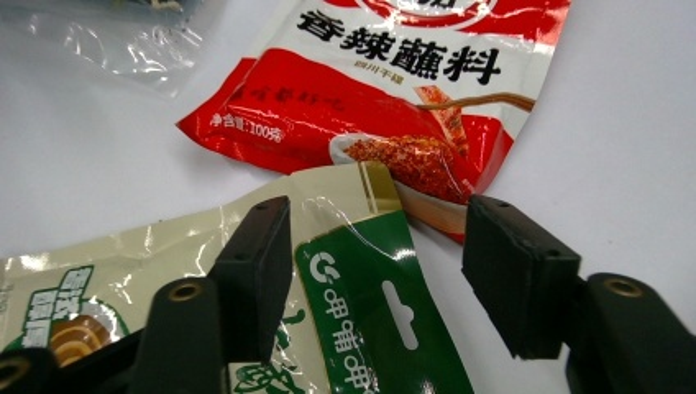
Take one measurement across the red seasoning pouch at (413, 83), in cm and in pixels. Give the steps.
True size ≈ 13.3 cm
Edge pixels: (275, 34), (522, 123)
Size in the image = √((522 − 275)² + (123 − 34)²) = 263 px
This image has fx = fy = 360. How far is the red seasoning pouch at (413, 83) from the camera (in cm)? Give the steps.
Depth = focal length × true size ÷ size in the image = 360 × 13.3 ÷ 263 = 18.2 cm
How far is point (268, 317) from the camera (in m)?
0.08
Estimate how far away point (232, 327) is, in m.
0.07
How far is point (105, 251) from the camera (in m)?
0.15
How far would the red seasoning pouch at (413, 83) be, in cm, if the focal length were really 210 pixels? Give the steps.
Depth = focal length × true size ÷ size in the image = 210 × 13.3 ÷ 263 = 10.6 cm
